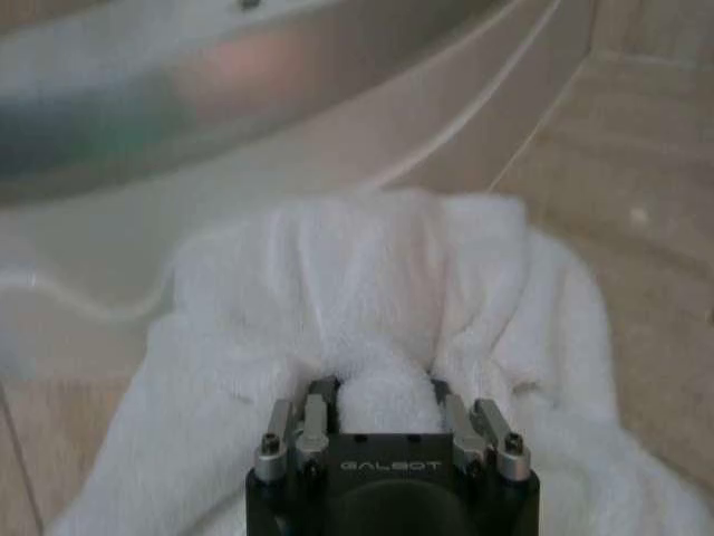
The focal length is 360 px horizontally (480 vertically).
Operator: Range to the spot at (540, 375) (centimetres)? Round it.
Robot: It's 20 centimetres away.
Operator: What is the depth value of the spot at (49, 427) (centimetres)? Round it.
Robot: 33 centimetres, roughly.
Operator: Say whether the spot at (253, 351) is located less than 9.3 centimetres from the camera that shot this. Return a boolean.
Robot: False
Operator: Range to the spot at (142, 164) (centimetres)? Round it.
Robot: Looks like 27 centimetres.
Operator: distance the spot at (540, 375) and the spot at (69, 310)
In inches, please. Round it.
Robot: My estimate is 15 inches.
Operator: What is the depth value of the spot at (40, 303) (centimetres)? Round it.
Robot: Approximately 31 centimetres.
